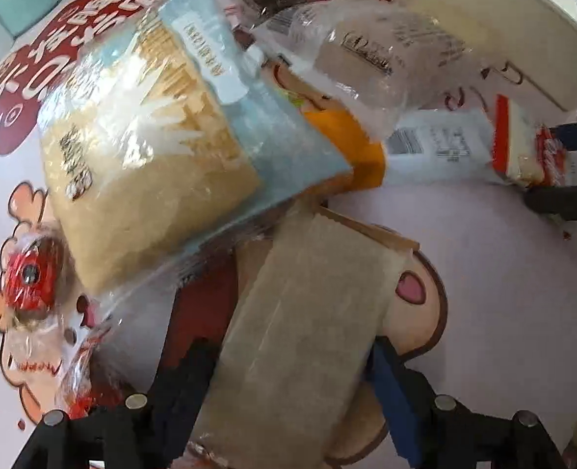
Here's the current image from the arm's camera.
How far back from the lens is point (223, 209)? Approximately 0.107 m.
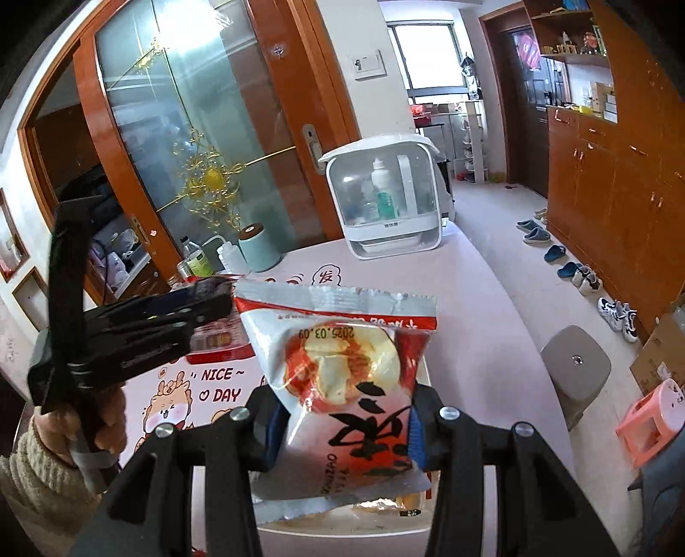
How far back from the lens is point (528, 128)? Approximately 1.868 m.
